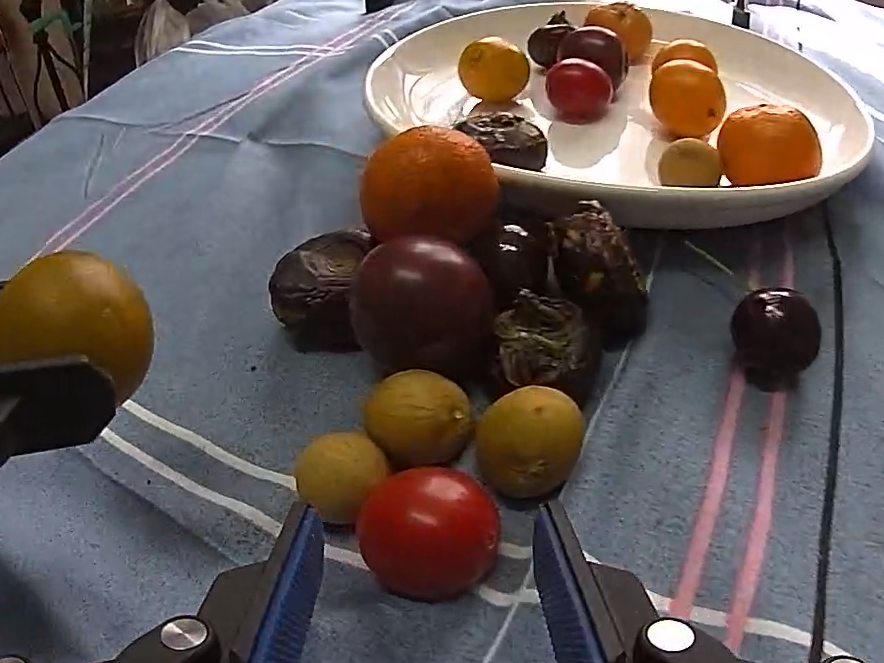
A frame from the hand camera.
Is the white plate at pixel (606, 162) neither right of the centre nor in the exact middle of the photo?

no

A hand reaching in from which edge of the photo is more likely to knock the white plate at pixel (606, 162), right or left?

right

